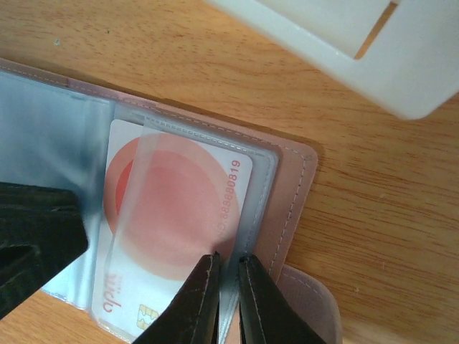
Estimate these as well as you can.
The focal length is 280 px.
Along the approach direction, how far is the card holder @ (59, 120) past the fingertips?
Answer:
Approx. 3.8 centimetres
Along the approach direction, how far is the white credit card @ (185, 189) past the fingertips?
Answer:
Approx. 1.4 centimetres
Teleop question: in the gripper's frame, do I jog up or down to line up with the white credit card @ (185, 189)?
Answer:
Up
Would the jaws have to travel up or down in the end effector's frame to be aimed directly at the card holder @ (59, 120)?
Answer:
Up
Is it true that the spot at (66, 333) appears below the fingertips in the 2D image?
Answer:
Yes
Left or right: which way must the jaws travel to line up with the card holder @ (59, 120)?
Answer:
Left
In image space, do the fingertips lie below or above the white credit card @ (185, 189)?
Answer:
Below
